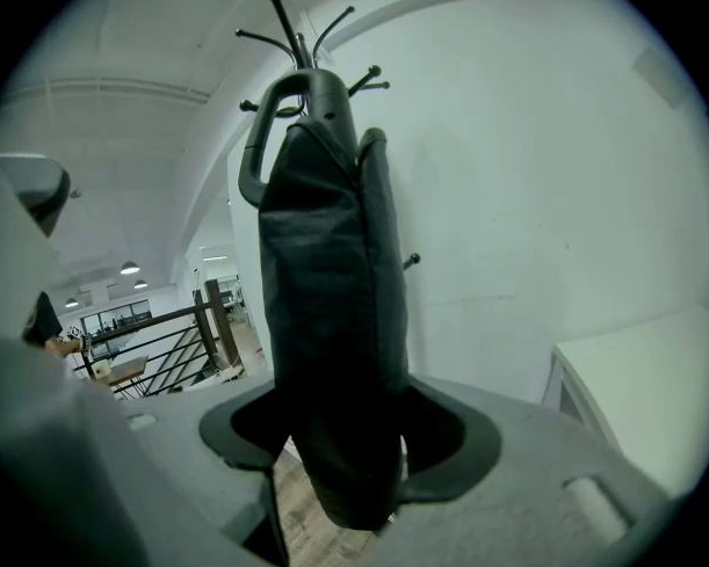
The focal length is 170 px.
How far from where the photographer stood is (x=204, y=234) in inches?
156.59

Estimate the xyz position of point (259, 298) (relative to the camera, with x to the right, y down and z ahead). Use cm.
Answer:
(-64.6, 10.3, 109.6)

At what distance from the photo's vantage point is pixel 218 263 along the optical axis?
4458 mm

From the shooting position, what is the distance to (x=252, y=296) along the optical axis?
1143mm

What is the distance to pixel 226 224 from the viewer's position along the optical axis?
4324 millimetres

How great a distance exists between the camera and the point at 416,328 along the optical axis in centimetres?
58.8

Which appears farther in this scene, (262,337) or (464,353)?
(262,337)

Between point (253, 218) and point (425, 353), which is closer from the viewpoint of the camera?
point (425, 353)

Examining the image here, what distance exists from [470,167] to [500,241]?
235mm

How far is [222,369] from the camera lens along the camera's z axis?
1.978 meters

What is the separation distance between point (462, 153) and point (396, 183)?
0.232 meters

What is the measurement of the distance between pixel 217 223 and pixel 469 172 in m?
5.815

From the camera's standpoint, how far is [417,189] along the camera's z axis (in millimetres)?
505

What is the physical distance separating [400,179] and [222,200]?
4.953 m

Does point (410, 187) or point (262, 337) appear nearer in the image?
point (410, 187)

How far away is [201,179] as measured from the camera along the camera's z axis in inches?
54.81

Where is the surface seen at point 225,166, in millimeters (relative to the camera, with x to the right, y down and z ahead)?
(-1236, -1136, 1259)
